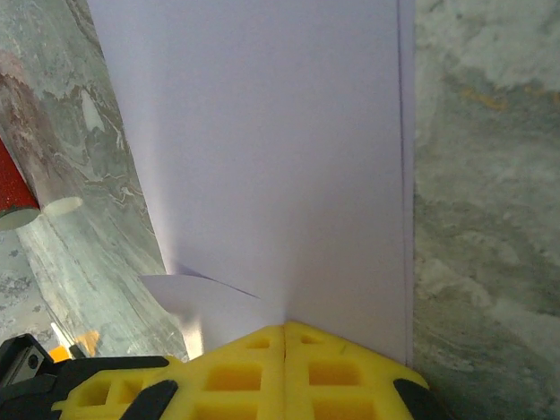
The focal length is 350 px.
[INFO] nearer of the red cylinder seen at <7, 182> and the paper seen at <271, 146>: The paper
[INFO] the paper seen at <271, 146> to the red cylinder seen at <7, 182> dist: 34 cm
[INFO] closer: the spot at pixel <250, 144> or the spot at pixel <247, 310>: The spot at pixel <250, 144>
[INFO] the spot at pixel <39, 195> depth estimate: 31 cm
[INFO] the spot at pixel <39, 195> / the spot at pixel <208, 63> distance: 30 cm
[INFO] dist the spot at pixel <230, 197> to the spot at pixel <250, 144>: 2 cm
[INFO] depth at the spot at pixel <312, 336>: 8 cm
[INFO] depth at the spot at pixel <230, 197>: 9 cm
